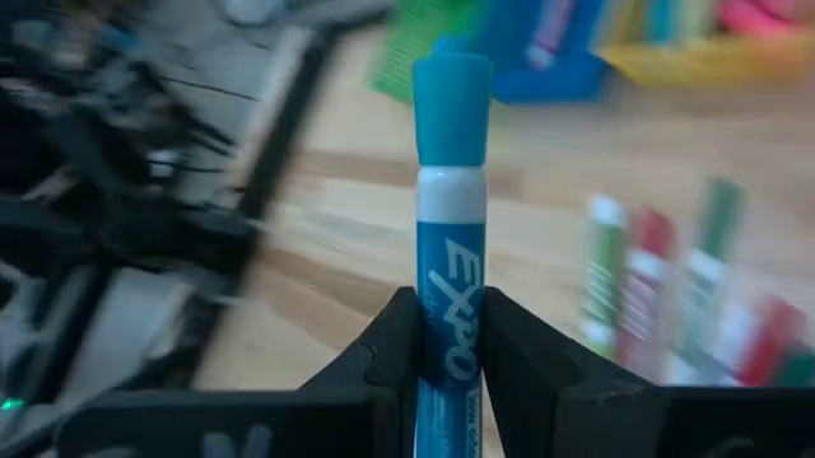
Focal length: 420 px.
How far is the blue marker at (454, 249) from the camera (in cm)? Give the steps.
Real span ≈ 1.5 cm
Opposite edges: (417, 249), (484, 249)
Apparent span = 484 − 417 = 67 px
Depth = focal length × real span / apparent span = 420 × 1.5 / 67 = 9.4 cm
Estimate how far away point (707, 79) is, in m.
0.26
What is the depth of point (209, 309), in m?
0.55
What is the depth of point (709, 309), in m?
0.23
